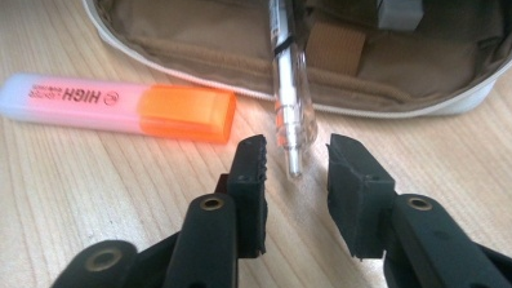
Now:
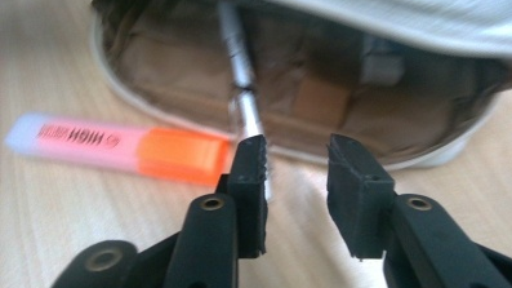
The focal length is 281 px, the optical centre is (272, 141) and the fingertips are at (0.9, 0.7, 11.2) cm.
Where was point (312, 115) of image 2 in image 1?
[325, 64]
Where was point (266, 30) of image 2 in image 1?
out of view
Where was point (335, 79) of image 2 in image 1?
[349, 25]
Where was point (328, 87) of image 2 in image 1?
[342, 32]
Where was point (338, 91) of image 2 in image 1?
[353, 36]
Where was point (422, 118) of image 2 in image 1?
[444, 63]
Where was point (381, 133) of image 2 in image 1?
[400, 80]
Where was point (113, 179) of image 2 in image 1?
[113, 140]
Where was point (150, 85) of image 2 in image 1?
[147, 38]
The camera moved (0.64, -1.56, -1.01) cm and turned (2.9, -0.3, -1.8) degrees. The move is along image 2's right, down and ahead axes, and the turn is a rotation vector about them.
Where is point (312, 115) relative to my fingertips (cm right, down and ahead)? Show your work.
Same point in image 1: (325, 64)
Lens distortion: small
Corrected for the turn = (325, 64) rotated by (-2.9, 0.3, 1.8) degrees = (328, 81)
Shift in y = 81 - 115 = -34 px
Pixels from centre = 81 - 141 = -60 px
Depth = (focal length * move down - pixels from centre * move ahead) / shift = (281 * (-1.56) - (-60) * (-1.01)) / (-34) = (-438.36 - 60.6) / (-34) = -498.96 / (-34) = 14.7 cm
Right of the camera = (x - centre x) * depth / focal length = (312 - 272) * 14.7 / 281 = 2.1 cm
Down from the camera = (y - centre y) * depth / focal length = (115 - 141) * 14.7 / 281 = -1.4 cm
From the fingertips = (right, down, depth) - fingertips = (2.1, -1.4, 14.7) - (0.9, 0.7, 11.2) = (1.2, -2.1, 3.5) cm
Between the fingers? no
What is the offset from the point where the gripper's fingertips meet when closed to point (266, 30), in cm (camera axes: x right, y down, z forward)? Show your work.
Same point in image 1: out of view, so can't triangulate
Depth ≈ 17.3 cm
Right of the camera = (x - centre x) * depth / focal length = (266 - 272) * 17.3 / 281 = -0.4 cm
Down from the camera = (y - centre y) * depth / focal length = (30 - 141) * 17.3 / 281 = -6.8 cm
From the fingertips = (right, down, depth) - fingertips = (-0.4, -6.8, 17.3) - (0.9, 0.7, 11.2) = (-1.3, -7.5, 6.1) cm
Between the fingers? no
